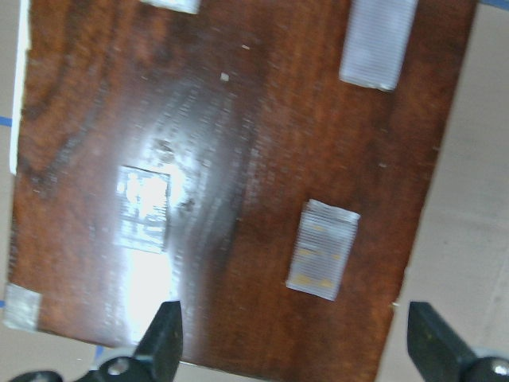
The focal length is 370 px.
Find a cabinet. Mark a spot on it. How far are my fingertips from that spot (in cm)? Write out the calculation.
Where the fingertips would meet: at (287, 280), depth ≈ 15.9 cm
Cabinet: at (231, 159), depth ≈ 22.8 cm
Ahead = object depth − fingertip depth = 22.8 − 15.9 = 6.9 cm
Right of the fingertips ≈ -2.9 cm
Down from the fingertips ≈ -5.7 cm
Total distance = √(ahead² + right² + down²) = √(6.9² + (-2.9)² + (-5.7)²) = 9.4 cm
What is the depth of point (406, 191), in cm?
23.1
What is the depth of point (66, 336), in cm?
25.1
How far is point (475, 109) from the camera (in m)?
0.41
